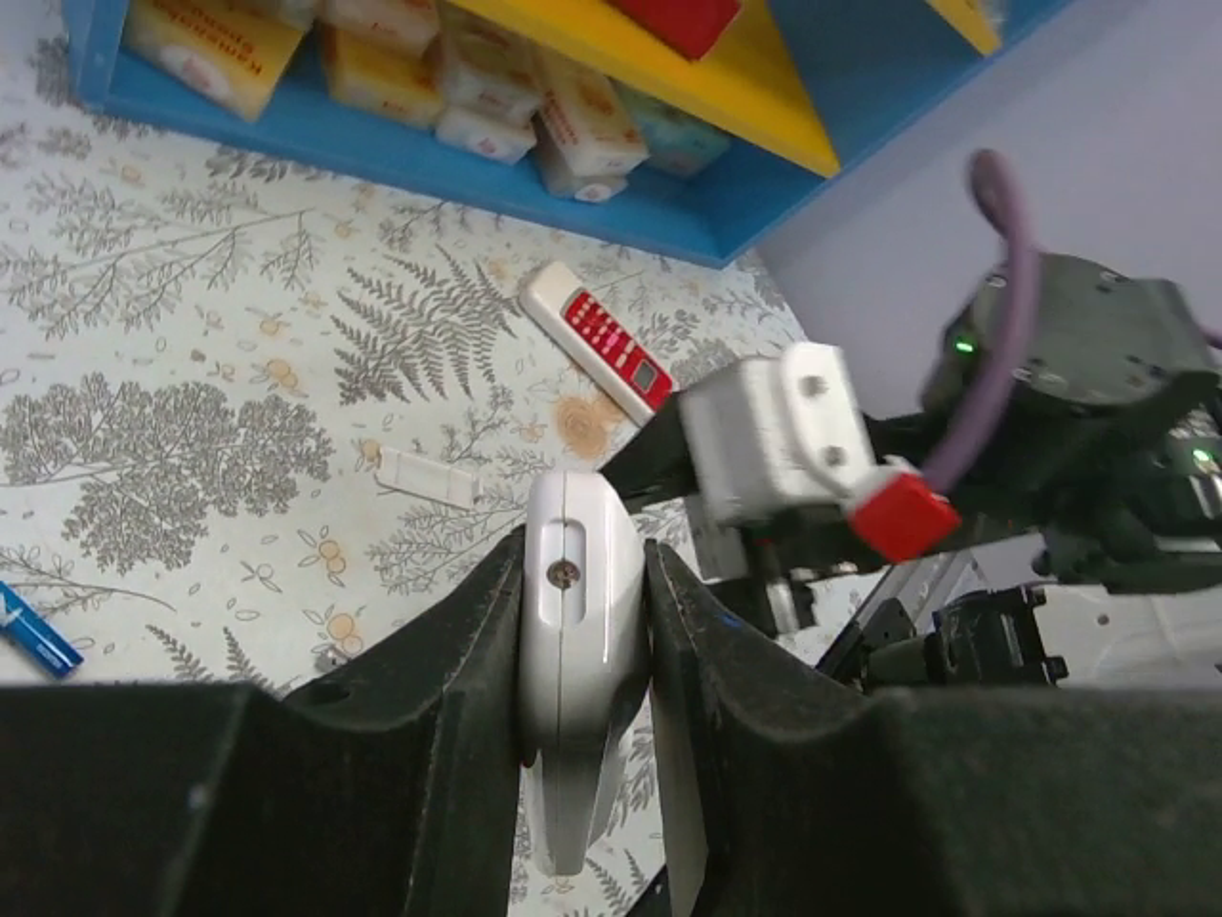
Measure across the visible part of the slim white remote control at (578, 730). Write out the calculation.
Real span ≈ 7.4 cm
Edge pixels: (568, 873), (596, 473)
Span in pixels = √((596 − 568)² + (873 − 473)²) = 401 px
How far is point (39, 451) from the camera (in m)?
0.29
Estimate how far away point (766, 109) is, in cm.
54.7
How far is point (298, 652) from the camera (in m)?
0.32
